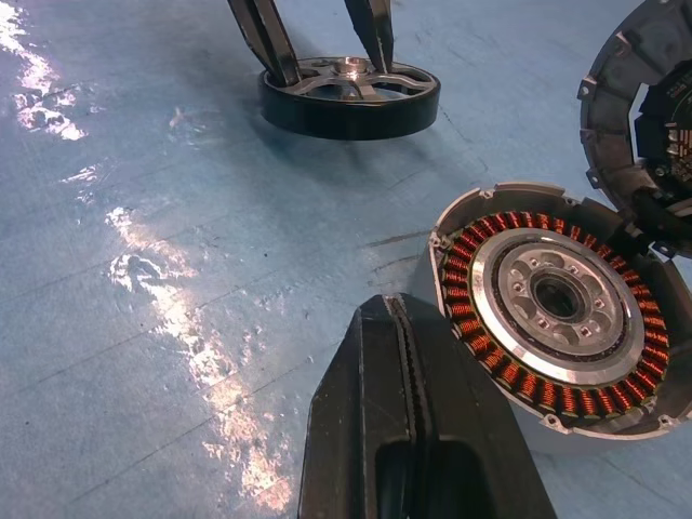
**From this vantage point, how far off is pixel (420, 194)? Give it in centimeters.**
about 19.8 centimeters

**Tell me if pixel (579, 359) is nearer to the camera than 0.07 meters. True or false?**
false

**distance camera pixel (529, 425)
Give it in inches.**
about 4.6 inches

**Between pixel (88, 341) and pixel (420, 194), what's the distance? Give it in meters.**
about 0.145 meters

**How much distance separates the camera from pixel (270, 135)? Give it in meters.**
about 0.203 meters

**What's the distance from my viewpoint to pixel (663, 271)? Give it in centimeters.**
about 15.0 centimeters

